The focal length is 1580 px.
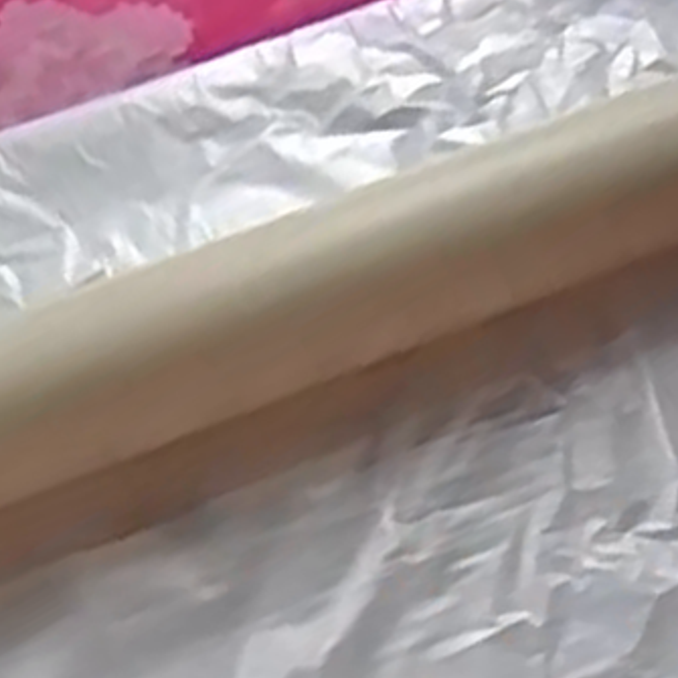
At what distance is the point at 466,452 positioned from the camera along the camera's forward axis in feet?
1.217

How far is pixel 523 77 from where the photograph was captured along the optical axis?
0.414 metres

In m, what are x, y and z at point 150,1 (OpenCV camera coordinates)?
(-0.051, -0.092, 0.430)

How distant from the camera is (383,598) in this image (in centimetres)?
35.6

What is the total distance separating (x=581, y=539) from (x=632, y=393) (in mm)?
38

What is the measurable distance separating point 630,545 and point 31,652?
135mm

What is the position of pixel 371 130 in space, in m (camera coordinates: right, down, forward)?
(0.008, -0.054, 0.407)

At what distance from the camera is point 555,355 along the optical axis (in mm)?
377

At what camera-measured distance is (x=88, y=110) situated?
16.09 inches

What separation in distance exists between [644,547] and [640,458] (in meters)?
0.021

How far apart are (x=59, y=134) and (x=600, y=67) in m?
0.143

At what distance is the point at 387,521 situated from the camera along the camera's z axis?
363 mm

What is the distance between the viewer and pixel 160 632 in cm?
35.2

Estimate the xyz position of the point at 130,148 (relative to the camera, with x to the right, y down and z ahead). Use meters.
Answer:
(-0.053, -0.048, 0.402)

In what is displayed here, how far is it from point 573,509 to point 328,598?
60 millimetres

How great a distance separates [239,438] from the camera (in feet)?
1.212

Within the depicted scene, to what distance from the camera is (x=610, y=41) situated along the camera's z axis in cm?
42.0
